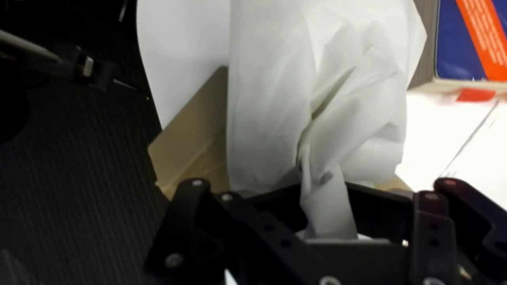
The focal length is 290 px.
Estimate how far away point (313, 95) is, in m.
0.13
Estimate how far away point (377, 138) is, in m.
0.13
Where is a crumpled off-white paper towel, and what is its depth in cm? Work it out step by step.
Location: (348, 118)
Edge pixels: (226, 115), (406, 120)
Size in the image = √((406 − 226)² + (120 − 115)²) = 180 px
Real size ≈ 8.2 cm
Depth = focal length × real size / size in the image = 290 × 8.2 / 180 = 13.2 cm
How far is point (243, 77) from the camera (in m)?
0.13
